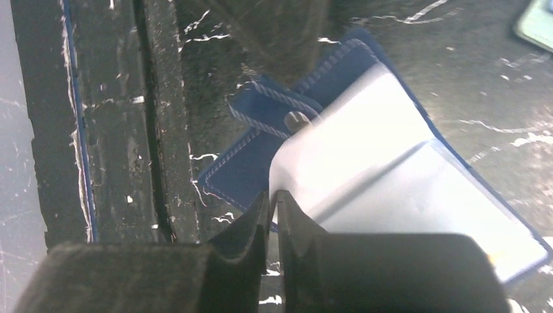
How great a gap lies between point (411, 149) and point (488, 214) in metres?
0.052

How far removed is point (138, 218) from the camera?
0.219 metres

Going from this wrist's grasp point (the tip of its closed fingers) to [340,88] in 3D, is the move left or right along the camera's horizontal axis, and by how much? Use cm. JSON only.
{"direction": "right", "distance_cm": 4.4}

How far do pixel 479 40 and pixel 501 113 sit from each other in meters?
0.039

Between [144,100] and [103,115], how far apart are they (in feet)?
0.131

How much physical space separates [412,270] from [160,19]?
0.728ft

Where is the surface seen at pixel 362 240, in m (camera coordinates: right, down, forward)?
(0.010, 0.010, 0.034)

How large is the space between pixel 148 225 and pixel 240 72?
0.136 metres

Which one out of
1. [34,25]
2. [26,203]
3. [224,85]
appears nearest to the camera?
[224,85]

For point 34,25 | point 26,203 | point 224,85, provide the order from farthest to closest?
point 26,203 > point 34,25 > point 224,85

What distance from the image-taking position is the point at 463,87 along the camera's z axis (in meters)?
0.145

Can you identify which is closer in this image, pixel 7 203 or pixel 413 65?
pixel 413 65

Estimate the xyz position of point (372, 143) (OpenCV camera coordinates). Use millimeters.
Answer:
(49, -8, 146)

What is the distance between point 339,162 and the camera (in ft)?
0.491

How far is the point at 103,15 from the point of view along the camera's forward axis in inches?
8.32

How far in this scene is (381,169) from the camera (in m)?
0.147

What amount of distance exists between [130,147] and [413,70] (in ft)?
0.657

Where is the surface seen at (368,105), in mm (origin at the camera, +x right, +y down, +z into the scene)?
(49, -29, 150)

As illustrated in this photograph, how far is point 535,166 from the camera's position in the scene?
0.139 metres

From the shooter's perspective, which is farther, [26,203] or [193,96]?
[26,203]

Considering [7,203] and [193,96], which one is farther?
[7,203]

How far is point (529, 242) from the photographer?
14.3 cm

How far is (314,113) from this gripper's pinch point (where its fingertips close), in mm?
54

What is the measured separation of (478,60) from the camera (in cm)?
14.2

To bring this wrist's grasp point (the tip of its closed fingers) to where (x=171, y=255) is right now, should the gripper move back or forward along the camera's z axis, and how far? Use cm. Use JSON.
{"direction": "back", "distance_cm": 11.7}

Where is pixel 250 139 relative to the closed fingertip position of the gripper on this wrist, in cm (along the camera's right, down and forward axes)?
(-0.9, -3.1, 3.3)

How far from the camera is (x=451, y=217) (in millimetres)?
146
